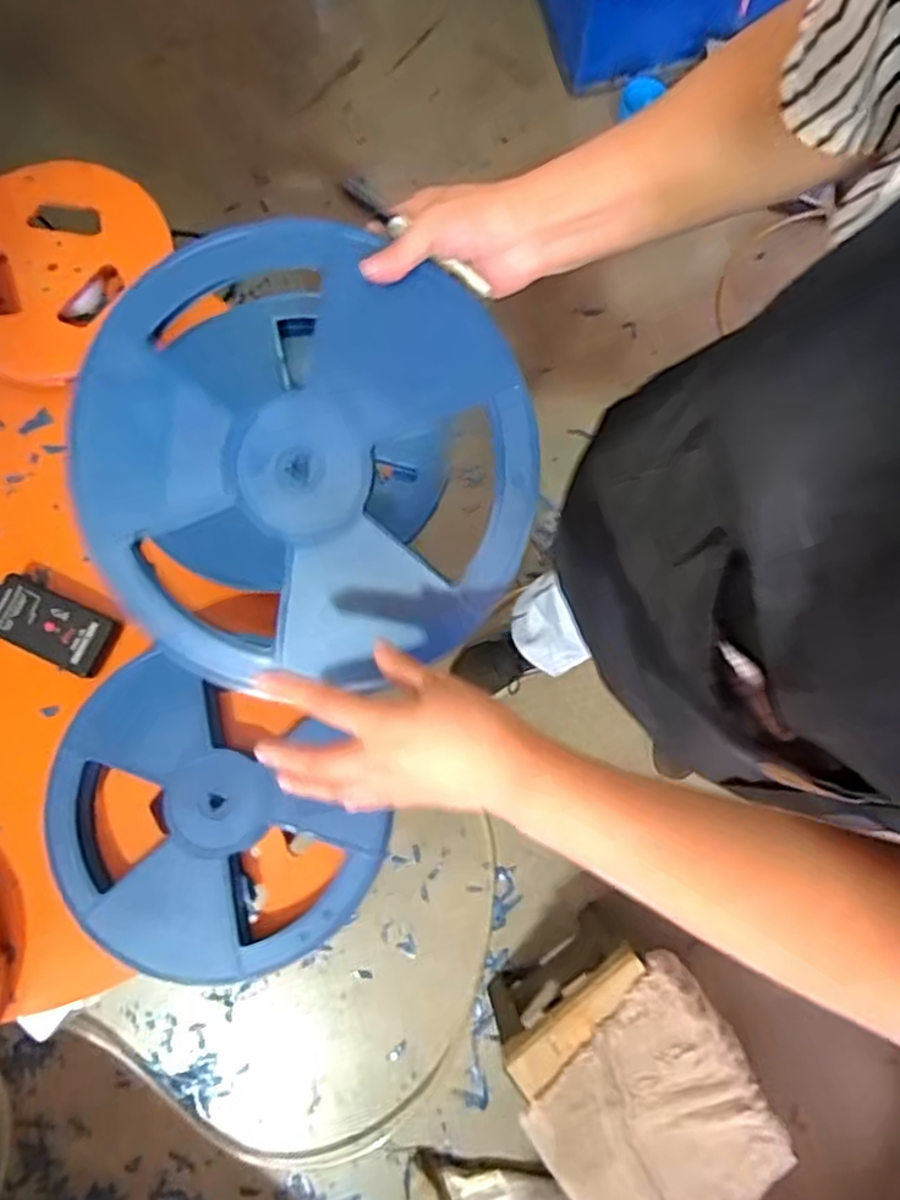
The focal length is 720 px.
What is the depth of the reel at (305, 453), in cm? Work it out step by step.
Edge pixels: (68, 459), (541, 459)
True span across the line of sight ≈ 33.2 cm
Span in the image = 541 − 68 = 473 px
Depth = focal length × true span ÷ span in the image = 720 × 33.2 ÷ 473 = 50.5 cm
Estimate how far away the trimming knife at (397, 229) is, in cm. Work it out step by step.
Edge pixels: (341, 183), (489, 298)
True span across the line of sight ≈ 12.6 cm
Span in the image = √((489 − 341)² + (298 − 183)²) = 187 px
Depth = focal length × true span ÷ span in the image = 720 × 12.6 ÷ 187 = 48.5 cm
